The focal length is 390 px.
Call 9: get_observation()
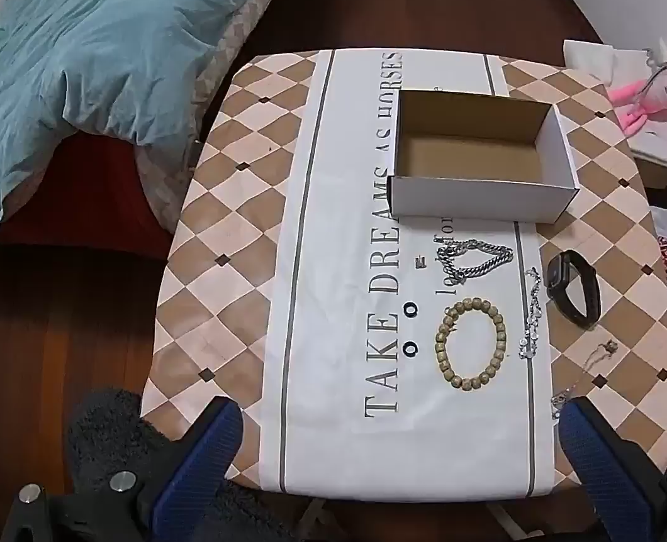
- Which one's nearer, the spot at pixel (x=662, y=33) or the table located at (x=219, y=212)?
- The table located at (x=219, y=212).
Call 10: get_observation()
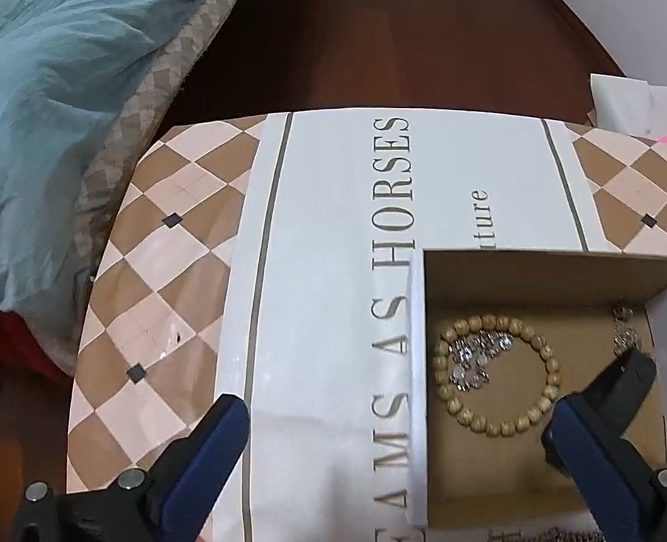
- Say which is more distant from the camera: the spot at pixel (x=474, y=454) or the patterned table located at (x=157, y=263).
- The patterned table located at (x=157, y=263).
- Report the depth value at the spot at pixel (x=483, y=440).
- About 7.4 inches.
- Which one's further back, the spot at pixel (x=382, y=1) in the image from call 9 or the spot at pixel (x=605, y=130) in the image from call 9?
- The spot at pixel (x=382, y=1) in the image from call 9.
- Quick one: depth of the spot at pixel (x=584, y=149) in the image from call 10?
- About 10.8 inches.
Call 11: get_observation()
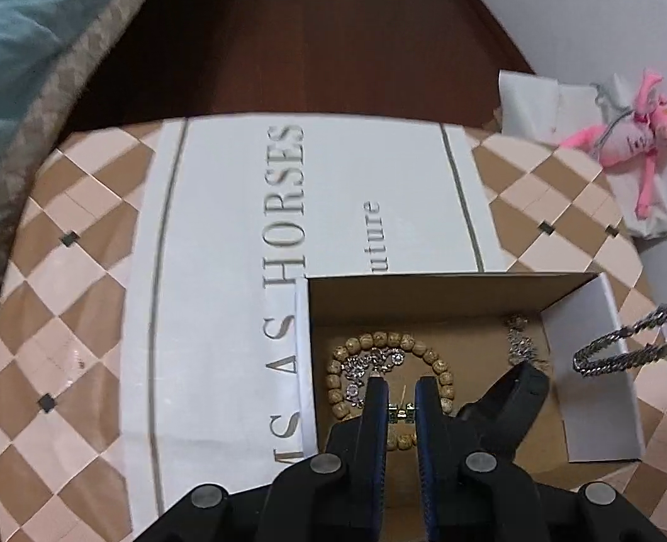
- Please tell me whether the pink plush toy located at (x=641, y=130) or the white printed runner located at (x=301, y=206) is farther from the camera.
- The pink plush toy.
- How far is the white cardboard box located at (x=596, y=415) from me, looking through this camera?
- About 7.4 inches.
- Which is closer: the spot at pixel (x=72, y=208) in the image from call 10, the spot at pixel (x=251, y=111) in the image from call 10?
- The spot at pixel (x=72, y=208) in the image from call 10.
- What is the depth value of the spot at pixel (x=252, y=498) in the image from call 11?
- About 2.9 inches.
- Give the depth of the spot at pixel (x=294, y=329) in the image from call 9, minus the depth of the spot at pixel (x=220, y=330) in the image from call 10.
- 4.8 inches.
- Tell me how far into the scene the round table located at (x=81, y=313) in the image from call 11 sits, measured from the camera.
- About 8.9 inches.
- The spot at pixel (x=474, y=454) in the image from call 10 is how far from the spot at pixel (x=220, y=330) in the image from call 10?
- About 6.8 inches.
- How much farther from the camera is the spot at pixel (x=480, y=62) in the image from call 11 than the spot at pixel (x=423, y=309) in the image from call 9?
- 31.7 inches.
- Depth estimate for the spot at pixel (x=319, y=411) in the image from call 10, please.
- About 8.3 inches.
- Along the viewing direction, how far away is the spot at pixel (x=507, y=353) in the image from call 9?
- About 12.8 inches.
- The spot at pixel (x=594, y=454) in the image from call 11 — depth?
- About 7.3 inches.
